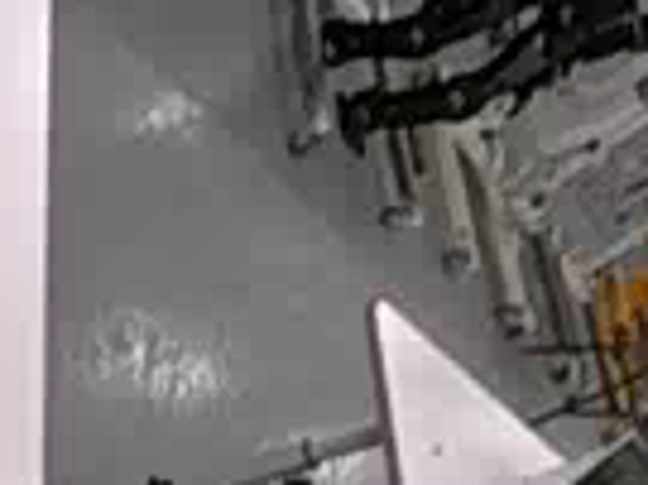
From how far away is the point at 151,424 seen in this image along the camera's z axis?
2.01 m

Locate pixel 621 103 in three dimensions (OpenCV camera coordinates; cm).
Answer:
(133.8, -63.3, 521.2)

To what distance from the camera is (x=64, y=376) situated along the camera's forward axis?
1.81 m

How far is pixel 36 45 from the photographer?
606 mm

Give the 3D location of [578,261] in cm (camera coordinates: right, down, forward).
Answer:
(128.7, 11.3, 577.0)

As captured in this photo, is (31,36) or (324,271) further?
(324,271)

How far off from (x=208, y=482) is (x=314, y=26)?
7.433ft

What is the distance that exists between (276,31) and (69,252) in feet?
5.10

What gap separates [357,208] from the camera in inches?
135.42

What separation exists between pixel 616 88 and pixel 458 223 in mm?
1490

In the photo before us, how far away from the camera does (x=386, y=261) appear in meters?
3.52

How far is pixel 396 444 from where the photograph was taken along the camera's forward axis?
42.96 inches

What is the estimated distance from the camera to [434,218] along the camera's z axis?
13.526ft

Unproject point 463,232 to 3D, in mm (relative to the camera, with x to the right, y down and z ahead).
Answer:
(507, -29, 4155)

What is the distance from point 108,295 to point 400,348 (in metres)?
0.95

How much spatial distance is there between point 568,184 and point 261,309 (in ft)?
10.30

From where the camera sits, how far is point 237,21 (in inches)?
120.56

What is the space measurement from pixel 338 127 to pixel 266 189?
2.341 ft

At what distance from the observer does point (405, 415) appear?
1136 mm
